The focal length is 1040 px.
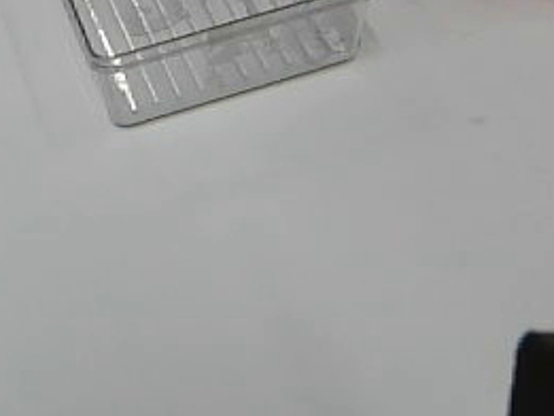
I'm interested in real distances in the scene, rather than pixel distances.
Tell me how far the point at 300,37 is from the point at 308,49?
0.036ft

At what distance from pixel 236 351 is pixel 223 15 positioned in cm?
18.7

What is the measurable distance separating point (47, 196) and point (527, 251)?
7.85 inches

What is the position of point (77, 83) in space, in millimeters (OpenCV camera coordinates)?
(-94, -58, 485)

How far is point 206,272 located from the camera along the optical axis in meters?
0.423

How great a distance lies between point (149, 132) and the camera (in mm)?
468

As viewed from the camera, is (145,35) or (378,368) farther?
(145,35)

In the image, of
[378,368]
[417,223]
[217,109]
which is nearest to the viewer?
[378,368]

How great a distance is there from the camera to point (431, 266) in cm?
42.8

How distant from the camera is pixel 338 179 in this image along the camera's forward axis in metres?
0.454

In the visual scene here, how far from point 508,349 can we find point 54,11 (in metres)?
0.271

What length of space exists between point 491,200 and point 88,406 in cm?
18.6

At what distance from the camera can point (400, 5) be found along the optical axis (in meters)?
0.520

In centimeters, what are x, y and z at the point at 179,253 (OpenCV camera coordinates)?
(-4.0, 1.9, 42.9)

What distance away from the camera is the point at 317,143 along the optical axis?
0.466 m

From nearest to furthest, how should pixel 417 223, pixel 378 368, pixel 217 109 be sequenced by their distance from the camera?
pixel 378 368 → pixel 417 223 → pixel 217 109

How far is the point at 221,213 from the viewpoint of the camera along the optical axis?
441 mm

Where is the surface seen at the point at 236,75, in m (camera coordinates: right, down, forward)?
(-0.018, -0.060, 0.472)

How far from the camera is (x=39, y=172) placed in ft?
1.484

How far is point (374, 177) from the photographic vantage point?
0.454 metres

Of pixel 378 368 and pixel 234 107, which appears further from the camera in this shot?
pixel 234 107

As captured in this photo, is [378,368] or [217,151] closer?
[378,368]

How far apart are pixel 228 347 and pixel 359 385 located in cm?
5.1
